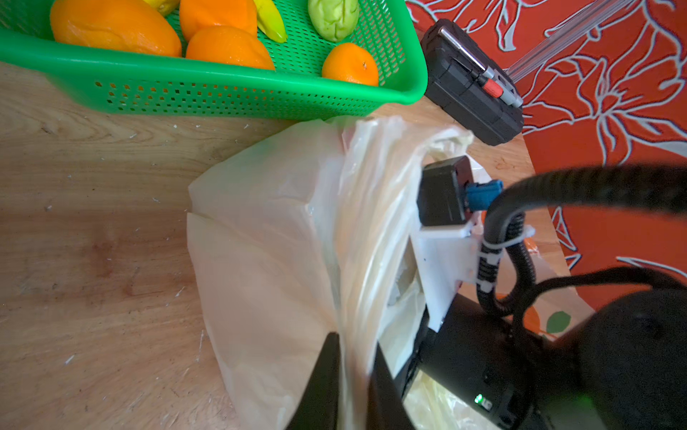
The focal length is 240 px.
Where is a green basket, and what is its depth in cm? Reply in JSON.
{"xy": [220, 94], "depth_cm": 19.9}
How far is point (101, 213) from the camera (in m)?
0.186
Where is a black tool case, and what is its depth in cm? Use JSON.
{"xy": [485, 115], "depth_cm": 45.7}
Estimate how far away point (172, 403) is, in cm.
17.6
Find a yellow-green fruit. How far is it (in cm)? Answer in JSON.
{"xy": [270, 23], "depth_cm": 28.5}
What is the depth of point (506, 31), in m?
0.599
